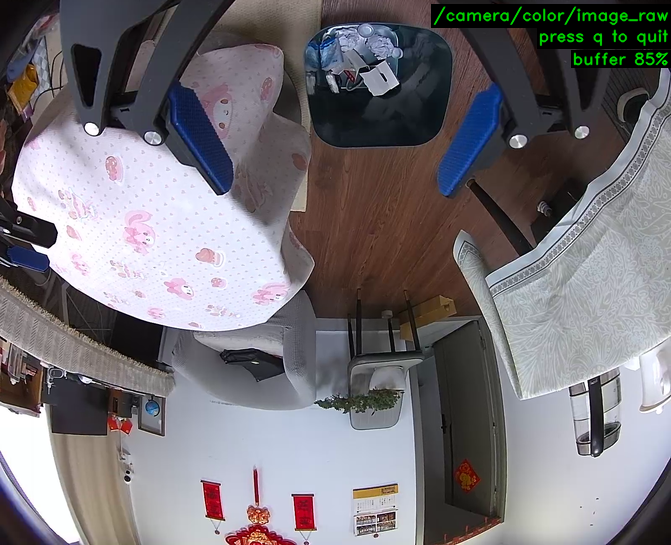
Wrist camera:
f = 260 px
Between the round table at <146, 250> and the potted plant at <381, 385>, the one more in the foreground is the round table.
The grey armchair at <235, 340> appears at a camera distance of 1102mm.
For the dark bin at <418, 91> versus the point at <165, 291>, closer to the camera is the point at <165, 291>.
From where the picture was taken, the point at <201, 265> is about 277mm away.
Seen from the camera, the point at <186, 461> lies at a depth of 1144mm.
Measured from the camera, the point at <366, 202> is 905mm away.
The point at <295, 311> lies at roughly 1177mm from the camera.
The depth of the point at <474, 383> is 1996mm.
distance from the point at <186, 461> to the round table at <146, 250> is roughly 1795mm
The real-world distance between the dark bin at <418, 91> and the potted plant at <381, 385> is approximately 1356mm.
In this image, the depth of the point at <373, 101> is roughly 519mm.
